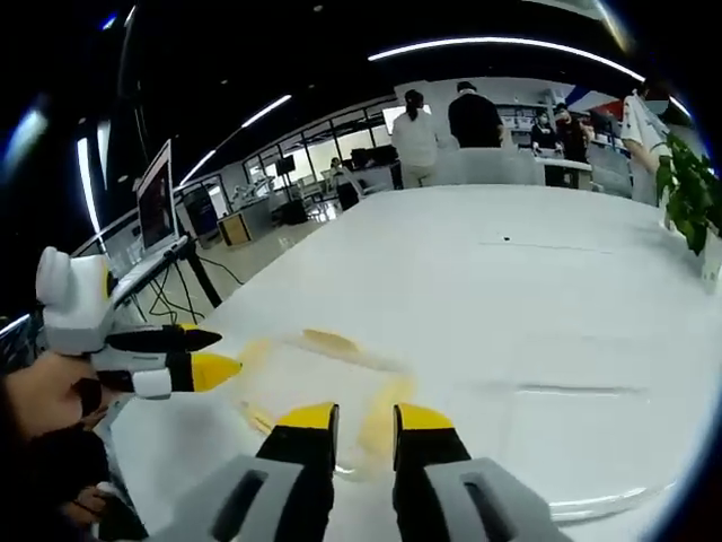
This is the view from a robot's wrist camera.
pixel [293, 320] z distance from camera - 12 inches
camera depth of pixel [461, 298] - 10 inches
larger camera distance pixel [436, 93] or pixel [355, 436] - pixel [436, 93]
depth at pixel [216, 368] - 6 inches
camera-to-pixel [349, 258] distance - 17 inches
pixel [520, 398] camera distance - 5 inches
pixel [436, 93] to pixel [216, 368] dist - 164 inches
